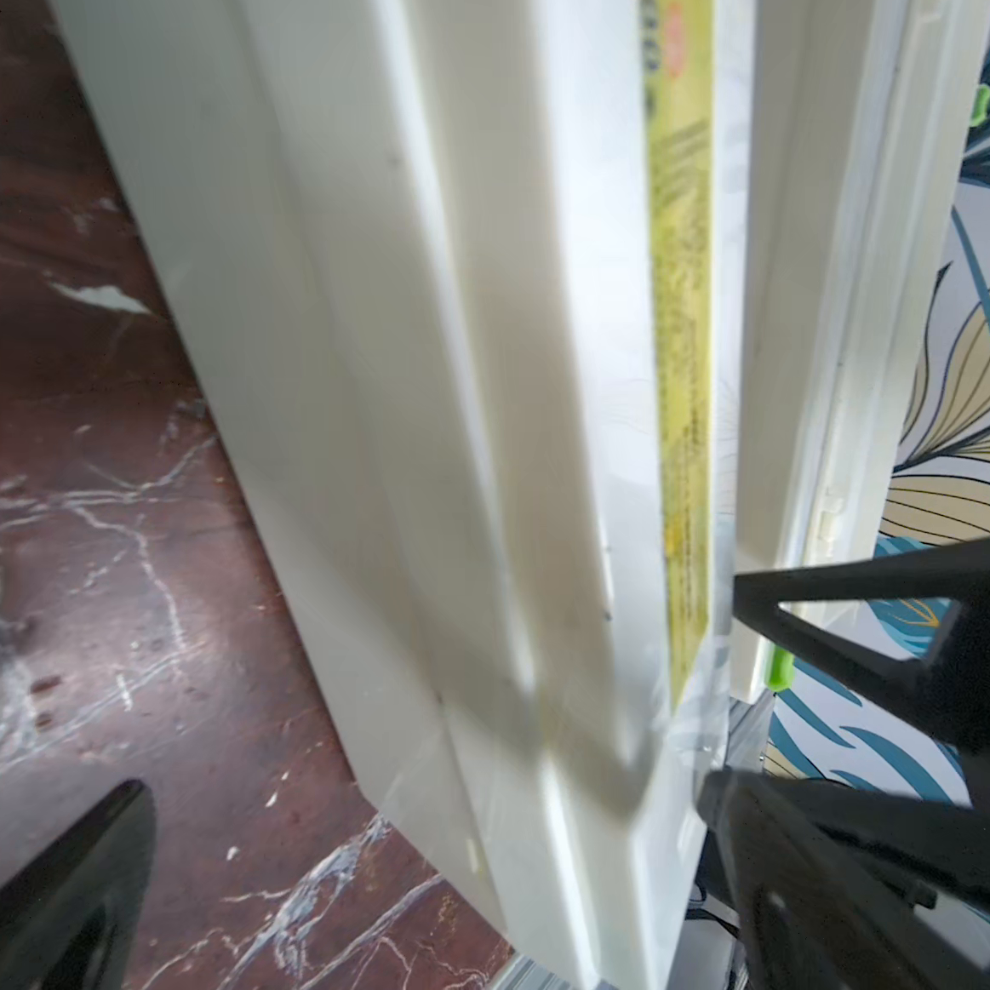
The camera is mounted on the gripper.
camera view, up or down, to get the fingers pointed at the yellow label located at <672, 111>
Answer:
up
